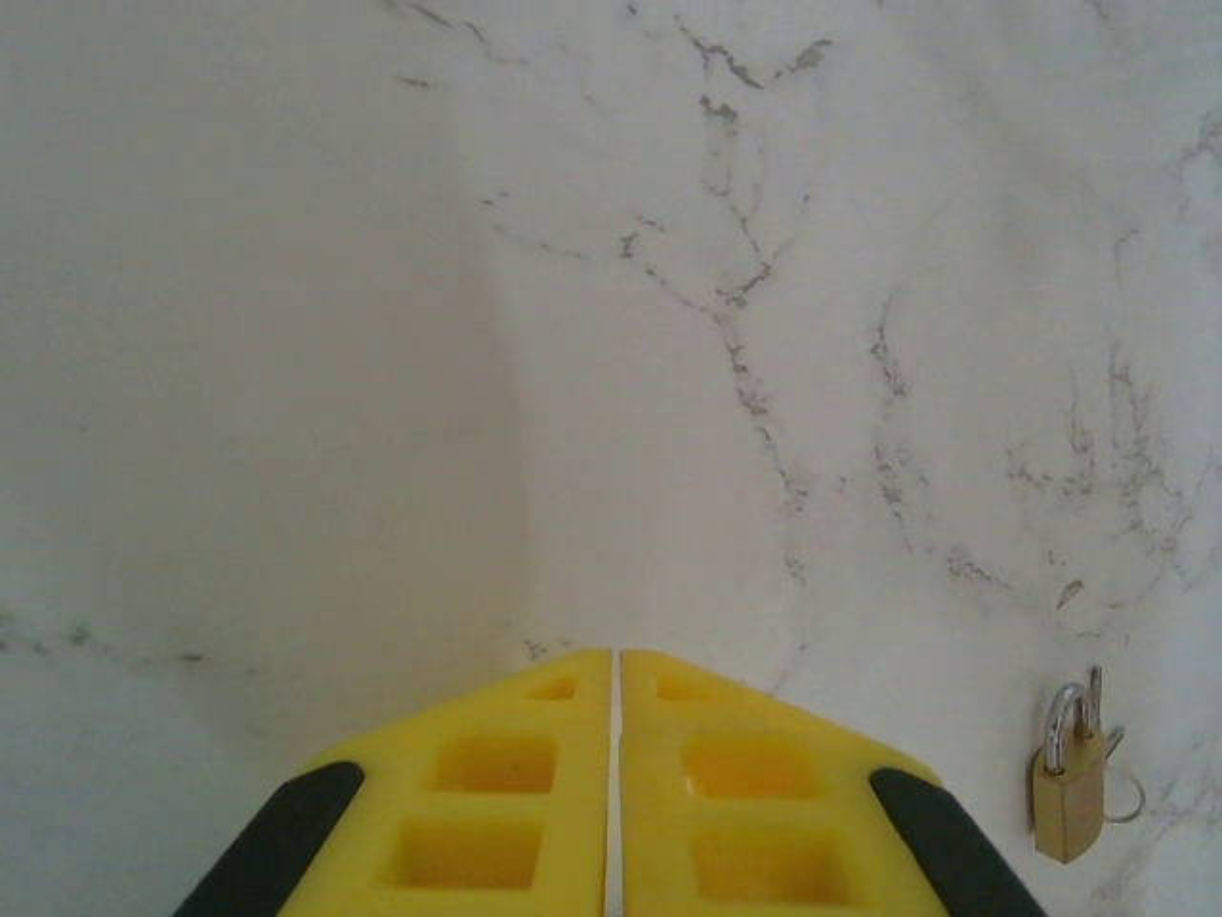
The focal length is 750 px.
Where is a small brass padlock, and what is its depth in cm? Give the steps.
Pixel: (1066, 768)
Opposite edges: (1063, 862), (1073, 683)
Apparent size = √((1073 - 1063)² + (862 - 683)²) = 179 px
Actual size ≈ 4.4 cm
Distance from the camera = focal length · actual size / apparent size = 750 · 4.4 / 179 = 18.4 cm
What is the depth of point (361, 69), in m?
0.073
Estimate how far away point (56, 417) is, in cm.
6.1
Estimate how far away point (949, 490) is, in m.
0.147
